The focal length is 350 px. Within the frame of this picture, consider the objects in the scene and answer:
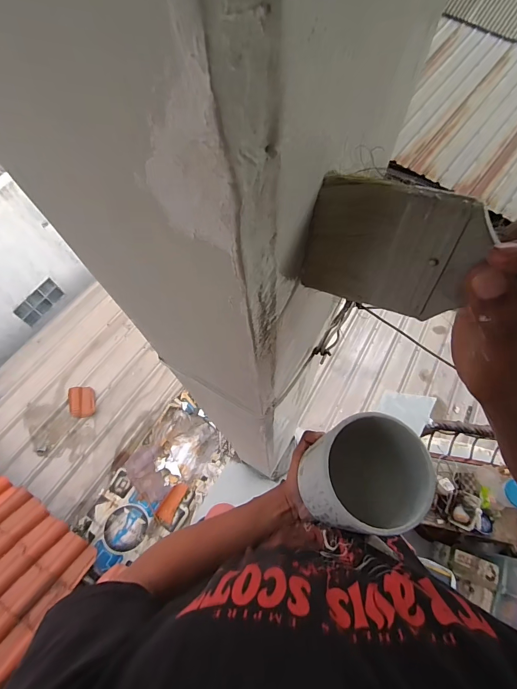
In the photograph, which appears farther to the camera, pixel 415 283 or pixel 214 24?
pixel 415 283

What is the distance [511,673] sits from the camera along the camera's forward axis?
0.201 meters

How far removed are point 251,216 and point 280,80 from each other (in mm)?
35

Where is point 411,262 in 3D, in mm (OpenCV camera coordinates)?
(72, -38, 162)

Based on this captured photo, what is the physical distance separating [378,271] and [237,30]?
0.123m

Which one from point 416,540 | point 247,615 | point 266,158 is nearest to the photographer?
point 266,158

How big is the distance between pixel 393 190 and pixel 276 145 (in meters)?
0.075

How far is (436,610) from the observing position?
249 mm

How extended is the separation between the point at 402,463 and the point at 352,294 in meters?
0.323

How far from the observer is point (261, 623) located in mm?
248

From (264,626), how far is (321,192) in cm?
28.8

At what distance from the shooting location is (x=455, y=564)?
1.895 m

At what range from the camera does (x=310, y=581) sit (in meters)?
0.306

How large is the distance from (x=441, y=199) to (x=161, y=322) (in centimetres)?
26.1

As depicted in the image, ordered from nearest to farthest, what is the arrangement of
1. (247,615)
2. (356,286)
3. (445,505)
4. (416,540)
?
(356,286) < (247,615) < (445,505) < (416,540)

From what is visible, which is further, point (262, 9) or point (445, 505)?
point (445, 505)

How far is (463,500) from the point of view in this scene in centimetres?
178.0

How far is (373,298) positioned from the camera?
0.179 meters

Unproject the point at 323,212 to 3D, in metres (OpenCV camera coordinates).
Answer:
(0.029, -0.060, 0.158)

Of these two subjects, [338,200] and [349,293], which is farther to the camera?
[349,293]

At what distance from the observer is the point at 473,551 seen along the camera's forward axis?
207.5 cm

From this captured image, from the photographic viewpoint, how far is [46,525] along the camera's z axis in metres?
2.221

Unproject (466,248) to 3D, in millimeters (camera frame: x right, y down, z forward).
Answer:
(91, -42, 150)
